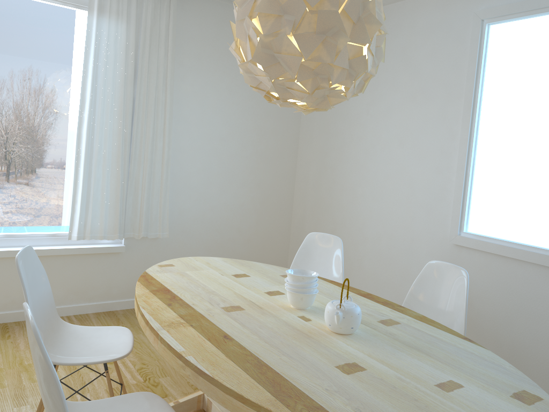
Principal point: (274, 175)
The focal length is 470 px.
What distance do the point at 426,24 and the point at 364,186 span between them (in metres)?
1.36

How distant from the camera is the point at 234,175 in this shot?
444 cm

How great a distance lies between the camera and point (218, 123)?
4296 mm

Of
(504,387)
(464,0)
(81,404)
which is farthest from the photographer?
(464,0)

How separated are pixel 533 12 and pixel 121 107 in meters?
2.92

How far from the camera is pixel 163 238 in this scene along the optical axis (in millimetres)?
4105

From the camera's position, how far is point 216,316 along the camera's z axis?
1930 millimetres

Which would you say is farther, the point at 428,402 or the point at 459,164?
the point at 459,164

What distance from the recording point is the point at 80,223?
3.60m

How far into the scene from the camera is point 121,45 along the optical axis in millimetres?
3690

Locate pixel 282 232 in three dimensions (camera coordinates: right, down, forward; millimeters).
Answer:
(79, 572, 4809)

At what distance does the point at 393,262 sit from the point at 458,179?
88 centimetres

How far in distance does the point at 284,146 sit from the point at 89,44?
200cm

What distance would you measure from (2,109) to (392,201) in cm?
300

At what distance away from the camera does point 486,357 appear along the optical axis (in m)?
1.76

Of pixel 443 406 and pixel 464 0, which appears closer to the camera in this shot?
pixel 443 406

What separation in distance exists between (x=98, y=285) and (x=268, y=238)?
165cm

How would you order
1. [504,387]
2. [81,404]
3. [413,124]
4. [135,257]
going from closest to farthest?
[504,387]
[81,404]
[413,124]
[135,257]

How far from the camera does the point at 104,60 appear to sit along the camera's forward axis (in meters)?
3.62

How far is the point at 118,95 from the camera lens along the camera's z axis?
3698mm

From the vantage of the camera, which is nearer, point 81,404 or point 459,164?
point 81,404

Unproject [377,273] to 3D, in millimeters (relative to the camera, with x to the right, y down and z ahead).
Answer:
(841, 792, 3866)

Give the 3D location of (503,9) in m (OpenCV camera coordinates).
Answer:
(1.46, -1.06, 3.02)
